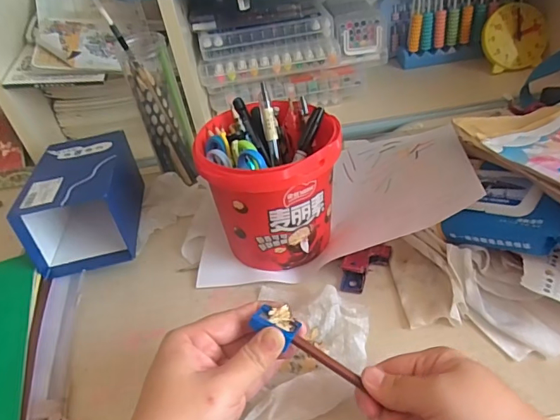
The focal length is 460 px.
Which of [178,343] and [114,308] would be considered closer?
[178,343]

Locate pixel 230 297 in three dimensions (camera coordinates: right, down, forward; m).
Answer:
(-0.047, 0.084, 0.443)

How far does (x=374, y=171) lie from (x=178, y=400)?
354 millimetres

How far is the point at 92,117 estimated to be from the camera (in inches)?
27.62

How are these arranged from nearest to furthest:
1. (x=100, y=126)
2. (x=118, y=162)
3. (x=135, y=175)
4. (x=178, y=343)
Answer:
1. (x=178, y=343)
2. (x=118, y=162)
3. (x=135, y=175)
4. (x=100, y=126)

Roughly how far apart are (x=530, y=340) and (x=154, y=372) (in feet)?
0.94

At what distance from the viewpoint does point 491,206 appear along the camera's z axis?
40.3 cm

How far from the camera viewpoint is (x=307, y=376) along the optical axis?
356 millimetres

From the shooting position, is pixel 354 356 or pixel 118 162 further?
pixel 118 162

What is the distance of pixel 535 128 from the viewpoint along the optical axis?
446mm

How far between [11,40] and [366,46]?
0.47m

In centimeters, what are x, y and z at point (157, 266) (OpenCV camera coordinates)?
(-12.7, 5.9, 48.2)

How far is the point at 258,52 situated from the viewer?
0.63 meters

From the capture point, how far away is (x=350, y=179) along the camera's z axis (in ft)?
1.79

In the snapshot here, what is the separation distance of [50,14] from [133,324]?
1.475ft

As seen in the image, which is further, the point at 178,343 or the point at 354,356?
the point at 354,356

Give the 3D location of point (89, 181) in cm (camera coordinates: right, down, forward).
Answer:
(-18.7, -2.8, 45.8)

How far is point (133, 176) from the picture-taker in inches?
22.06

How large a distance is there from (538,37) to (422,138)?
0.32m

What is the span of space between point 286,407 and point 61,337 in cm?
22.3

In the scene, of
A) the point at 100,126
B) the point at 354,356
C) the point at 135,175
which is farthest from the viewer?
the point at 100,126

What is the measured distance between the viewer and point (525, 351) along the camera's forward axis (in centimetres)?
35.5

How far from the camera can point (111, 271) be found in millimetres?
481
